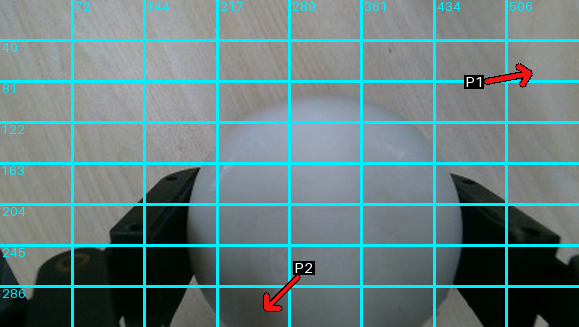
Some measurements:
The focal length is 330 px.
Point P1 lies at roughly 132mm from the camera.
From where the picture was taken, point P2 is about 70mm away.
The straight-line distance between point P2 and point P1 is 136mm.
